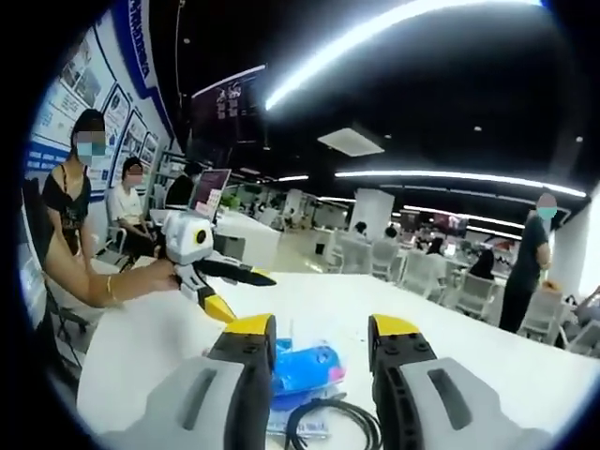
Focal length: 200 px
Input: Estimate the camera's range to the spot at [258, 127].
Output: 70.3 cm
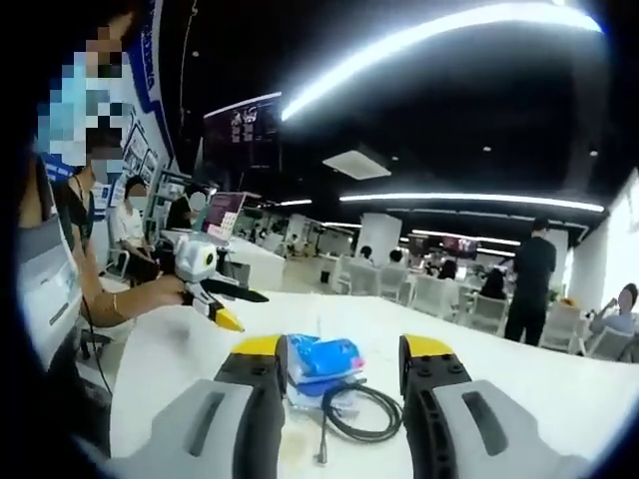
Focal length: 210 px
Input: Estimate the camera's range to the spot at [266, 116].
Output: 74.5 cm
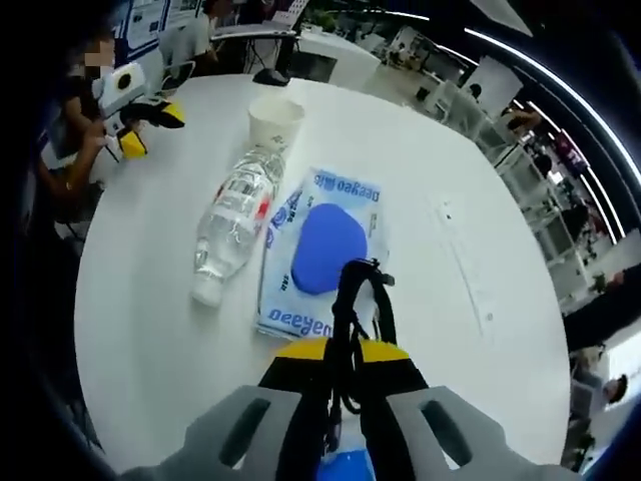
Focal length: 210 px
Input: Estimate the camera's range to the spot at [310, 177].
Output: 26.3 cm
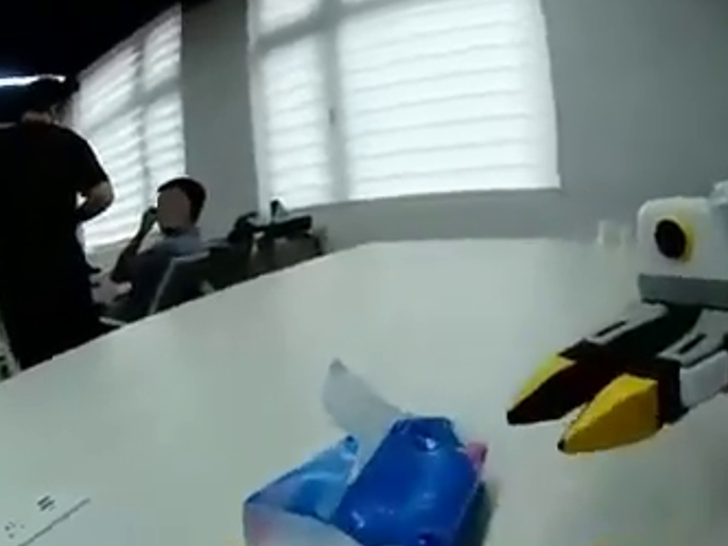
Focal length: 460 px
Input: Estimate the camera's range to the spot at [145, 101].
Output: 323.4 cm
